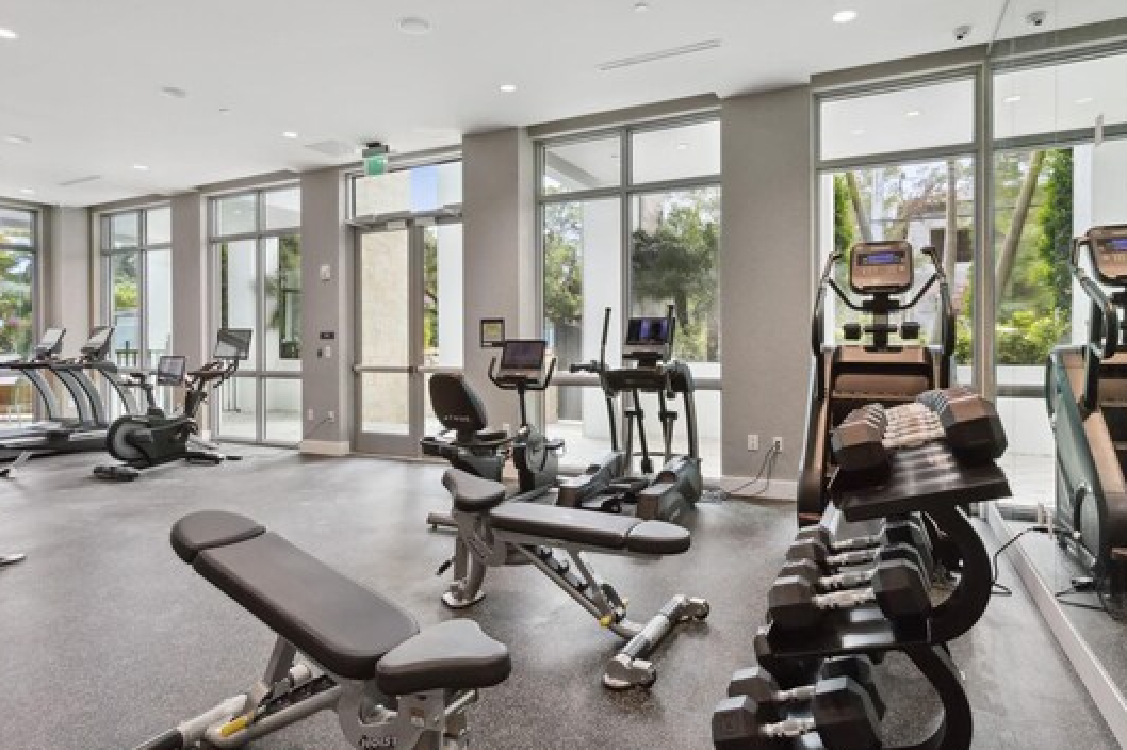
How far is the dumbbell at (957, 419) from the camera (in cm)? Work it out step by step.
Edges: (946, 388), (993, 461)
True size ≈ 17.8 cm
Size in pixels = √((993 − 946)² + (461 − 388)²) = 87 px
Focal length ≈ 660 px
Distance from the camera = focal length × true size / size in pixels = 660 × 17.8 / 87 = 135.0 cm
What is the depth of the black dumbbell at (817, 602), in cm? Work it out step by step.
Edges: (767, 600), (924, 583)
True size ≈ 37.3 cm
Size in pixels = √((924 − 767)² + (600 − 583)²) = 158 px
Distance from the camera = focal length × true size / size in pixels = 660 × 37.3 / 158 = 155.8 cm
